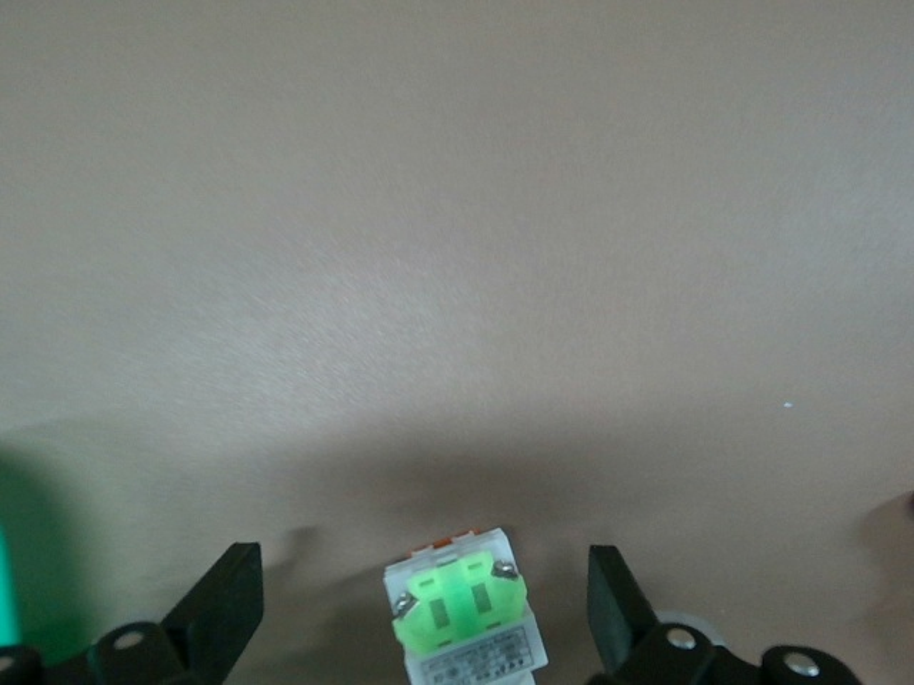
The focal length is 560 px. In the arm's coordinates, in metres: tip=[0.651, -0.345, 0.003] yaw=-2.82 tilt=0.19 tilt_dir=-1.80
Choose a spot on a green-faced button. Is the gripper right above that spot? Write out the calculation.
Green-faced button: at (466, 620)
Going straight down, the gripper lands at: (426, 557)
Gap right in the picture ≈ 0.010 m
Gap up in the picture ≈ -0.016 m
Picture right, in the arm's axes = (cos(yaw), sin(yaw)) = (cos(-2.82), sin(-2.82)) = (-0.949, -0.316)
Picture up, in the arm's axes = (-sin(yaw), cos(yaw)) = (0.316, -0.949)
Move = gap right × picture right + gap up × picture up = 0.010 × (-0.949, -0.316) + (-0.016) × (0.316, -0.949) = (-0.015, 0.012) m
New position = tip + move = (0.651, -0.345) + (-0.015, 0.012) = (0.636, -0.333) m
Length of the move = √((-0.015)² + 0.012²) = 0.019 m
Lined up (within 0.02 m)? 0.019 < 0.02, so yes
